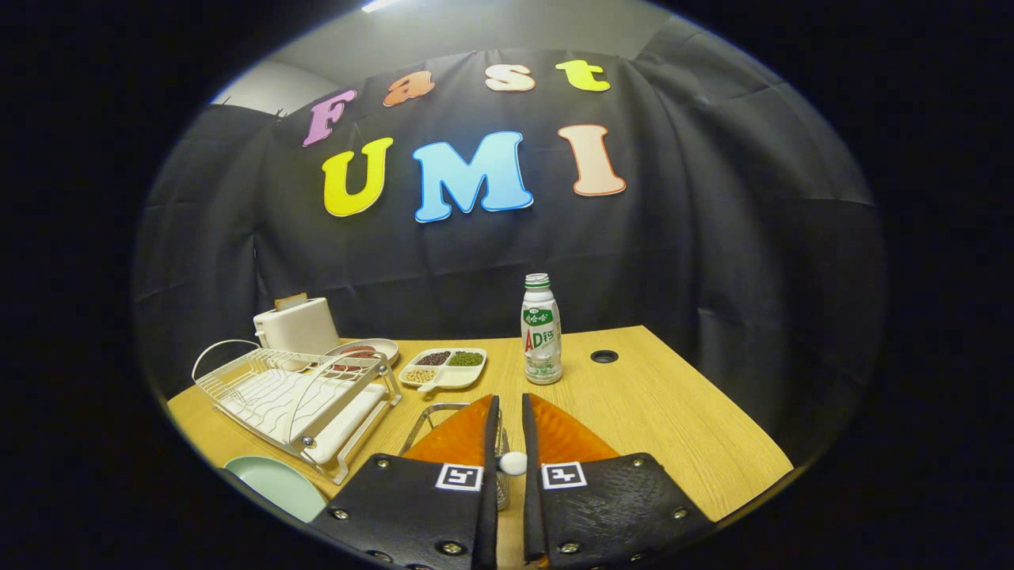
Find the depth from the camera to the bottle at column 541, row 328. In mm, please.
Maybe 381 mm.

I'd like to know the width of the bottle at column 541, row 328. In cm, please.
Roughly 6.0 cm.

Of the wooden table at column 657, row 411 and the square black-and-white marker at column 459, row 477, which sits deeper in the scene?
It would be the wooden table.

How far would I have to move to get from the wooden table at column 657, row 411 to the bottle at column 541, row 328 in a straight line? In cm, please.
My estimate is 22.1 cm.

